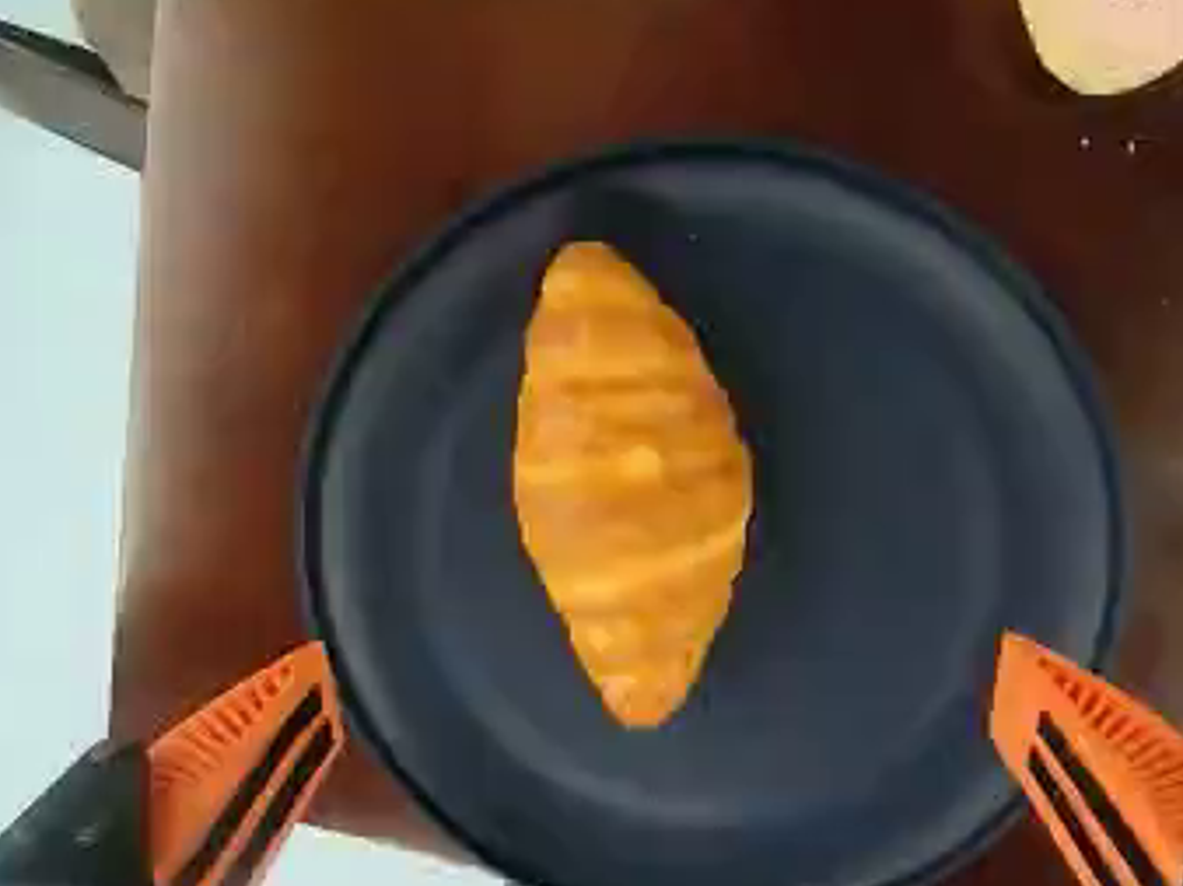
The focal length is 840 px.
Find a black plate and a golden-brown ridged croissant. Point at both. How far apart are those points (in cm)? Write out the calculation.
Black plate: at (922, 421), depth: about 25.3 cm
Golden-brown ridged croissant: at (635, 474), depth: about 22.0 cm
Offset in the image plane: about 8.7 cm
Depth offset = 25.3 - 22.0 = 3.3 cm
Total distance = sqrt(offset in the image plane^2 + depth offset^2) = sqrt(8.7^2 + 3.3^2) = 9.3 cm
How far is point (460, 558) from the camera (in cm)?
27.8
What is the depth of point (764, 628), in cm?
27.6
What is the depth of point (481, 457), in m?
0.270
